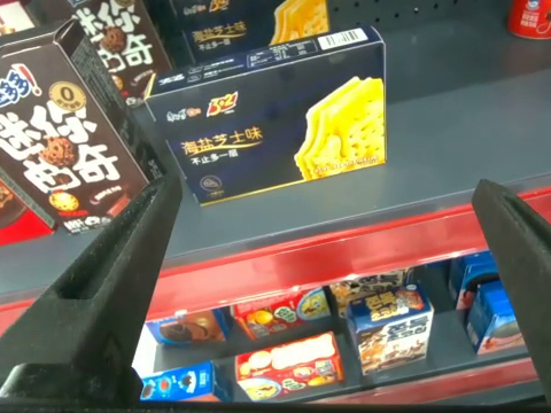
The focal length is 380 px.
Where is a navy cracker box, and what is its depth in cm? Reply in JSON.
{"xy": [268, 115], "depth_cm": 26.7}
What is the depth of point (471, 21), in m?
0.45
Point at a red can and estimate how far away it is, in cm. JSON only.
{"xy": [543, 18], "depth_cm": 38.2}
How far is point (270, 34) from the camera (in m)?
0.42
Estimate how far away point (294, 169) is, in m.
0.30
